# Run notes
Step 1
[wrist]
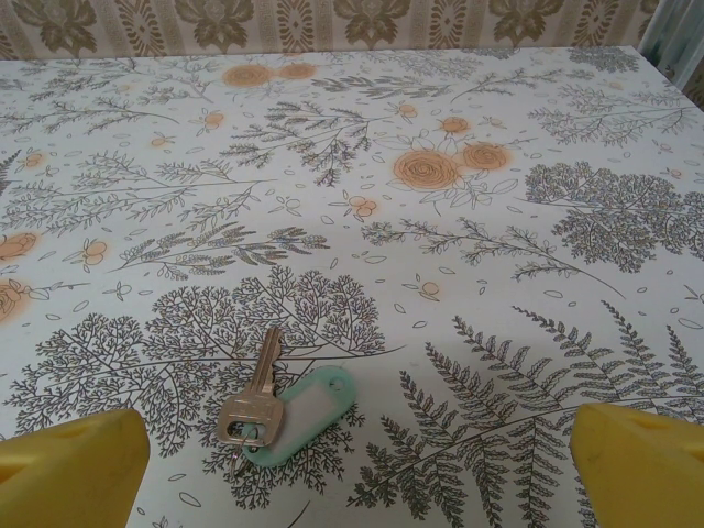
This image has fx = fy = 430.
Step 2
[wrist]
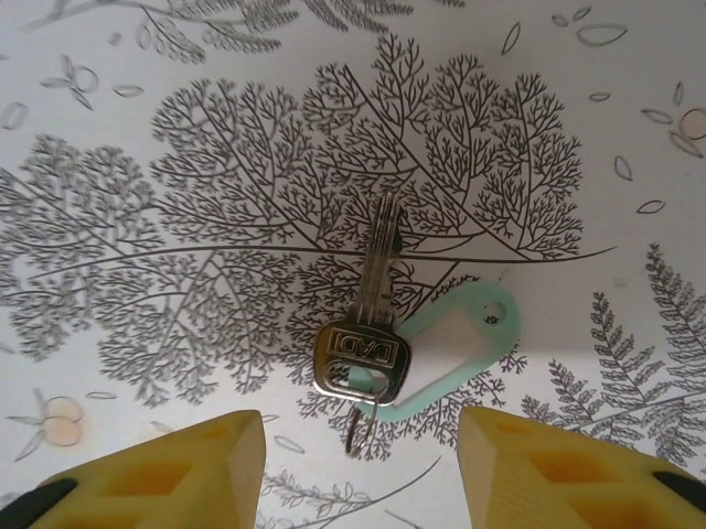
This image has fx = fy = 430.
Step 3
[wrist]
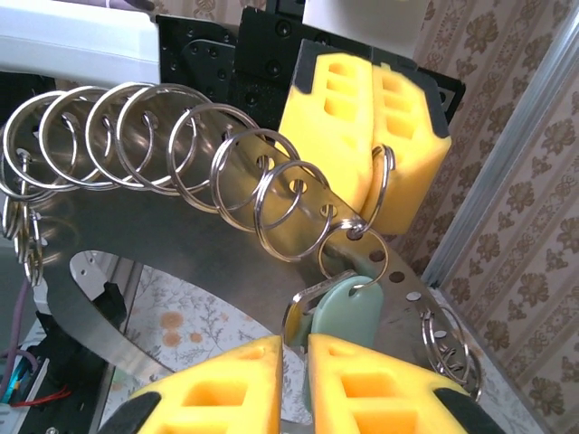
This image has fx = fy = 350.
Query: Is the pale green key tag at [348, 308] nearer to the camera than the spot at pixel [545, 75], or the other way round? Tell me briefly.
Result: the pale green key tag at [348, 308]
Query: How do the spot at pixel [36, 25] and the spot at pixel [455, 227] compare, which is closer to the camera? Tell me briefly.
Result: Looks like the spot at pixel [36, 25].
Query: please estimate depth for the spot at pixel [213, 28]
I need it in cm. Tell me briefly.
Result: 21.9 centimetres from the camera.
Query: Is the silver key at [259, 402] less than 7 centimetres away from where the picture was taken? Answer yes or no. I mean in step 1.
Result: No.
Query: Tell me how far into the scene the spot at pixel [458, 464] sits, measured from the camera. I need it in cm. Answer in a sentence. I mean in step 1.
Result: The spot at pixel [458, 464] sits about 15.7 centimetres away.
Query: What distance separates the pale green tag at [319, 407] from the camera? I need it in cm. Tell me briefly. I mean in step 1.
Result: Around 17.0 centimetres.
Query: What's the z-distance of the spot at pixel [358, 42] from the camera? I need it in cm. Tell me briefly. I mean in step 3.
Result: Somewhere near 14.1 centimetres.
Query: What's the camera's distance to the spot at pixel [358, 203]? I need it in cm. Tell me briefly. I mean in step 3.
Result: Approximately 8.7 centimetres.
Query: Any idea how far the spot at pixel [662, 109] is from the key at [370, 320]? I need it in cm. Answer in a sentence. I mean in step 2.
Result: The distance is about 8.8 centimetres.
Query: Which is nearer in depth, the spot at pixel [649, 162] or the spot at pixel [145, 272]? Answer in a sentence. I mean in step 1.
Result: The spot at pixel [145, 272] is the nearer one.
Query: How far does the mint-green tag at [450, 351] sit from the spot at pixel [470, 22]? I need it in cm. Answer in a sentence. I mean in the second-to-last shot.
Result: That's roughly 8.1 centimetres.
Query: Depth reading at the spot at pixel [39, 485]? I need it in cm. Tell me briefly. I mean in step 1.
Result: Roughly 6.3 centimetres from the viewpoint.
